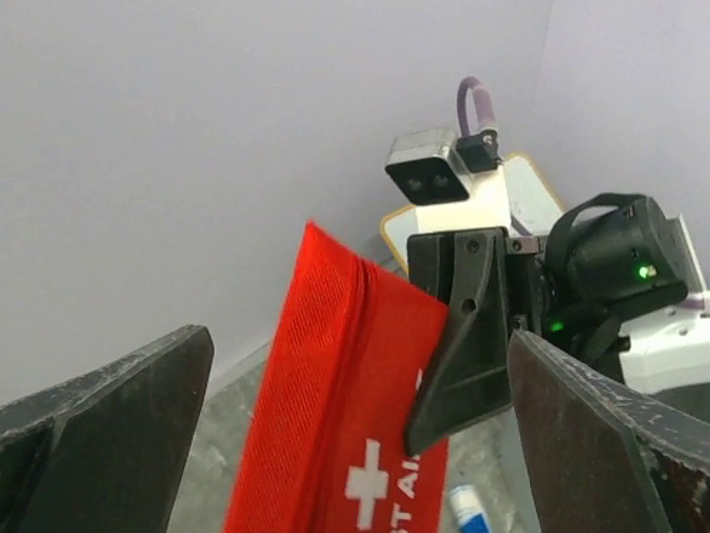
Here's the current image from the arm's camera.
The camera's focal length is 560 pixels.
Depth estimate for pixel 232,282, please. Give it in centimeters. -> around 68.9 centimeters
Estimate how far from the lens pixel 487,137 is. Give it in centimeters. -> around 30.6 centimeters
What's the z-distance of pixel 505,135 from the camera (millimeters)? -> around 946 millimeters
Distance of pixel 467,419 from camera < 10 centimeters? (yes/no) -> no
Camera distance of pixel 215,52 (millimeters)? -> around 524 millimeters
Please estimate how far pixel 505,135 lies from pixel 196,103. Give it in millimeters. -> around 579 millimeters
